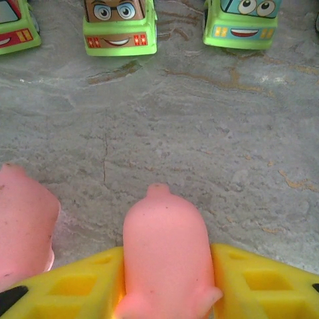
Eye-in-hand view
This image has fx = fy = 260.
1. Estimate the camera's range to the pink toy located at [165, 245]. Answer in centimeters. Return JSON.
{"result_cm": 7.5}
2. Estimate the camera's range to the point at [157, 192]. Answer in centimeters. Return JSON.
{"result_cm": 8.4}
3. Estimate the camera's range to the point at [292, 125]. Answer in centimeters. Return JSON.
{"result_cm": 10.7}
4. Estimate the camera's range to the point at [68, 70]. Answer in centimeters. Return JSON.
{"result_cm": 11.7}
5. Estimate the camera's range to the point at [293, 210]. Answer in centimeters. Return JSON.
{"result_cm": 9.9}
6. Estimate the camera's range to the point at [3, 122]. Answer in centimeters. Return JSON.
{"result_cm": 11.4}
